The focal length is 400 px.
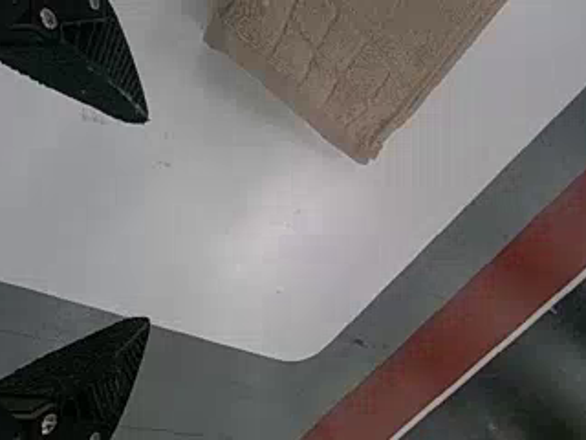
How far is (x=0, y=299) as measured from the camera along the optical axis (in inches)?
50.44

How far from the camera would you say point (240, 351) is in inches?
66.58

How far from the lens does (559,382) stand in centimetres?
338.1

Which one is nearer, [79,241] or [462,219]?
[79,241]

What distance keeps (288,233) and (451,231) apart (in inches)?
61.59

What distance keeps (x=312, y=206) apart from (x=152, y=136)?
0.451 ft

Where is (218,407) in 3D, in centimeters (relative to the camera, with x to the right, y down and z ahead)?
(-34.9, 88.6, 188.2)

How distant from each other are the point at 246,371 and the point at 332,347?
1.389 feet

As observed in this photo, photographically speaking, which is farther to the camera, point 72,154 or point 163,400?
point 163,400

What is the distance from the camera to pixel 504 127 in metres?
0.357

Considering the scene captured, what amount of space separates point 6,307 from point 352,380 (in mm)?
1627

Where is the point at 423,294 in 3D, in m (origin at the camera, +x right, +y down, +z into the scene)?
(0.642, 0.364, 1.932)

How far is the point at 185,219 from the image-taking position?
303 mm

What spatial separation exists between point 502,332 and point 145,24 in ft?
9.195

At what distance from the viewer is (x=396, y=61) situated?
26.8 cm

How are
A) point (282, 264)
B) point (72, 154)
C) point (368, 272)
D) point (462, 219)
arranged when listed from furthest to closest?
point (462, 219)
point (368, 272)
point (282, 264)
point (72, 154)

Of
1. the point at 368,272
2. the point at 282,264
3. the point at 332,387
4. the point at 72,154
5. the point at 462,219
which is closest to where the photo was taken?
the point at 72,154

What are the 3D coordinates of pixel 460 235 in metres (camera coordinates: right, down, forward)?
(0.759, 0.070, 1.775)

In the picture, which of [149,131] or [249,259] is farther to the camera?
[249,259]

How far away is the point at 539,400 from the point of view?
3448mm

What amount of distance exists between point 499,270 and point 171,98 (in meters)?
2.180

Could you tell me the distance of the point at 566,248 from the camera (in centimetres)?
218.1

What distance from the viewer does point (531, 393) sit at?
3269 mm
